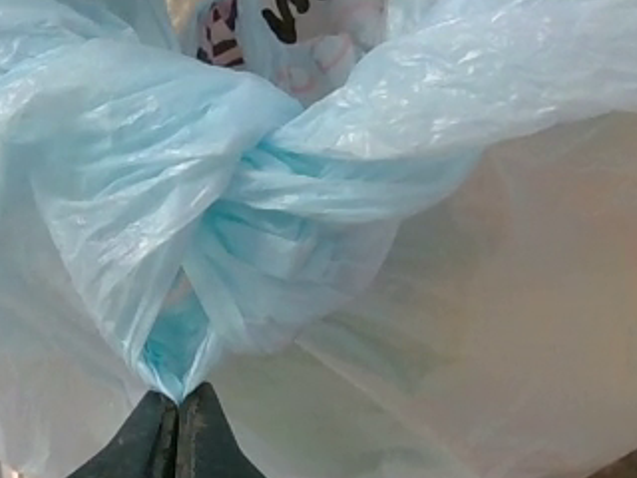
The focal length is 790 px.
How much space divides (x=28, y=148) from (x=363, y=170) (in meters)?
0.053

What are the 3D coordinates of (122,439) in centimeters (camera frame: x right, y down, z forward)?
(-2.7, 2.8, 10.5)

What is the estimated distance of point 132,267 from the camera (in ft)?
0.388

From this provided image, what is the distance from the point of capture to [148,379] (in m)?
0.124

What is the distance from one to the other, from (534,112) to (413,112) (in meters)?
0.015

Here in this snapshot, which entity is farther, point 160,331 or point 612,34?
point 160,331

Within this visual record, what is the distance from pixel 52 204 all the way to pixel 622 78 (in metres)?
0.085

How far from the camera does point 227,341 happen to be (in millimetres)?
128

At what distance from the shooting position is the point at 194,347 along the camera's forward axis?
0.129 metres

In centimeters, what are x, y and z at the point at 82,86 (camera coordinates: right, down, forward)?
(-3.6, -2.3, 11.9)

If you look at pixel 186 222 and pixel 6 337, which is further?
pixel 6 337

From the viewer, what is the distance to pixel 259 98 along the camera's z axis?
11.9 centimetres

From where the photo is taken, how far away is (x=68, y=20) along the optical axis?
0.129m

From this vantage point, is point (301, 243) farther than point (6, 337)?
No

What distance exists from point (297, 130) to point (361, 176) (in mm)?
12

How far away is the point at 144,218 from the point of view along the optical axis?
0.118m

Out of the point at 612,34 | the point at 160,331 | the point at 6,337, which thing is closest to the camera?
the point at 612,34

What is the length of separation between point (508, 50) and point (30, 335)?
10.3 cm

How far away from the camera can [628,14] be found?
4.24 inches

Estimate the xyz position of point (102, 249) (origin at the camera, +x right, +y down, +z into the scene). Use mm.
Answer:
(-34, 2, 121)

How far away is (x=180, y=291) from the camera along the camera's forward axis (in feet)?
0.416

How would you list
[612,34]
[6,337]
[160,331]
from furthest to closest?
1. [6,337]
2. [160,331]
3. [612,34]

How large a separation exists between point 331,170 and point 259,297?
2.5 centimetres
